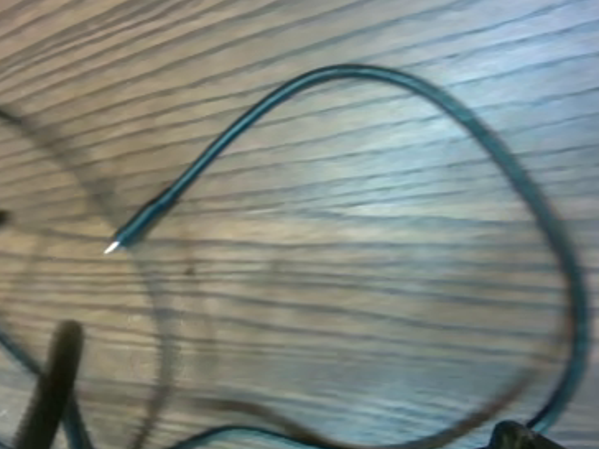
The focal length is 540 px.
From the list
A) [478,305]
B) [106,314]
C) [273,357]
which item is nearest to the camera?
[478,305]

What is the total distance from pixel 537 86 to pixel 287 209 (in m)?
0.09

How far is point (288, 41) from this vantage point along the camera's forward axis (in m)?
0.20

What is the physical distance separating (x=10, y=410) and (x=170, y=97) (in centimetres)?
18.0

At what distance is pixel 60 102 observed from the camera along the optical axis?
9.09 inches

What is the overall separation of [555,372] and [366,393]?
62 mm

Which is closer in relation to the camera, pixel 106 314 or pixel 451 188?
pixel 451 188

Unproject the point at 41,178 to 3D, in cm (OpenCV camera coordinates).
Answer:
(-12.0, -2.2, 23.7)

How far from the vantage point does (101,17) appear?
0.22 meters

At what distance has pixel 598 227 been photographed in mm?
175

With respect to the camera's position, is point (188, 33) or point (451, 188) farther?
point (188, 33)

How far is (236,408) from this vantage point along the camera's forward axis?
215 mm

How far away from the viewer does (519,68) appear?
0.584 ft

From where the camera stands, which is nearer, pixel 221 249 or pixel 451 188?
pixel 451 188

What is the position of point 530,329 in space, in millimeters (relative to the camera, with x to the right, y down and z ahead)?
(74, 34, 182)

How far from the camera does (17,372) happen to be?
0.822 feet

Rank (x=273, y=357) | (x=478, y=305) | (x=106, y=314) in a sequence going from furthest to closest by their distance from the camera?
(x=106, y=314)
(x=273, y=357)
(x=478, y=305)

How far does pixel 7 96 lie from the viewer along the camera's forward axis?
9.45 inches

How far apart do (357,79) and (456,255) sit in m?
0.07

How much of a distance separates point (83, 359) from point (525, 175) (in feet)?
0.65

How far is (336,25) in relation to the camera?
0.19m

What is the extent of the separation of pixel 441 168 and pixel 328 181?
0.127ft

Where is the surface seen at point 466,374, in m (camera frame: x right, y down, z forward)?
(0.056, 0.051, 0.188)
